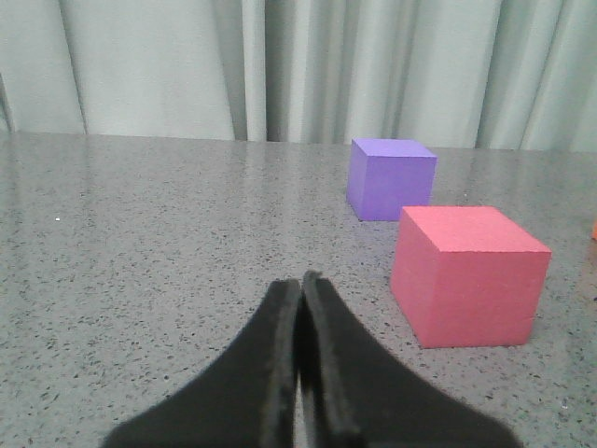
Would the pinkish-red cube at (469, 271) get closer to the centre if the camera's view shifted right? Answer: yes
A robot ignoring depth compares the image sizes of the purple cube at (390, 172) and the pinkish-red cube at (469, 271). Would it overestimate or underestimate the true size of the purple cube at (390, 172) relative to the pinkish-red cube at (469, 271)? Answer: underestimate
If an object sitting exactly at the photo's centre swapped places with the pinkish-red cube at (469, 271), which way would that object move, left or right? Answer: right
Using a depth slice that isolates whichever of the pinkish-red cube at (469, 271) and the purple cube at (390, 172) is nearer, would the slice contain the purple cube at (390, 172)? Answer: no
